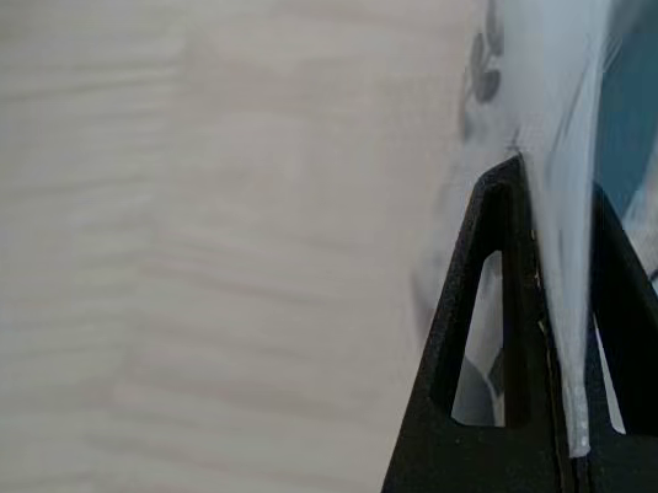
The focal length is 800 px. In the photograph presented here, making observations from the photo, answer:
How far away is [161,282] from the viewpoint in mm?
257

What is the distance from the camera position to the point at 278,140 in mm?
272

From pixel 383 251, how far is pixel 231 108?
0.247ft

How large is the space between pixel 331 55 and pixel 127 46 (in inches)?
2.86

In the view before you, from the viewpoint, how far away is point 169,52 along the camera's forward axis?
294 millimetres

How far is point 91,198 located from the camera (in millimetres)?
273

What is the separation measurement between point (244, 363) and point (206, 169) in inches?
2.67

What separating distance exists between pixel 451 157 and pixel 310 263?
0.187 ft

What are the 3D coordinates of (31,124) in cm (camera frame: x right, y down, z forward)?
(-9.8, -4.1, 28.8)

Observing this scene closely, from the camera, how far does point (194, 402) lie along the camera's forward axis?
240 millimetres

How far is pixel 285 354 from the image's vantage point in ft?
0.792

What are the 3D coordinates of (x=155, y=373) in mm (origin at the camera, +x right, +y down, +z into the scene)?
(-49, 36, 245)

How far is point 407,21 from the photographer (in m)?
0.284

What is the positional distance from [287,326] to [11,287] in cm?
8.6

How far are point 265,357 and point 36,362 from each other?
2.60 inches

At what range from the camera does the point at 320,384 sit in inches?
9.31

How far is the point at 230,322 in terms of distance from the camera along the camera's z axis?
24.8 cm

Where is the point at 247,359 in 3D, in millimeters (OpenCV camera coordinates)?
(-23, 33, 243)
